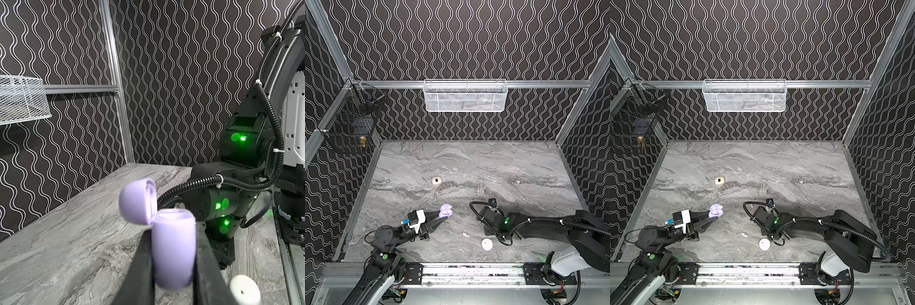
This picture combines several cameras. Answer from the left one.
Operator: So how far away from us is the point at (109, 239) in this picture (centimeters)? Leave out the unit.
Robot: 48.3
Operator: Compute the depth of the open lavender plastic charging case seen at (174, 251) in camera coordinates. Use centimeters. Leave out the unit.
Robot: 7.1
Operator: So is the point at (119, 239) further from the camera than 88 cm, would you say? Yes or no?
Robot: No
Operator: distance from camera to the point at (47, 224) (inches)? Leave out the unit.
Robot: 23.7
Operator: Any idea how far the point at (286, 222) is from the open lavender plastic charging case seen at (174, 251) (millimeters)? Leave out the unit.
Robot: 476
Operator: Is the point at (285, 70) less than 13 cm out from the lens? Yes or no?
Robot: No
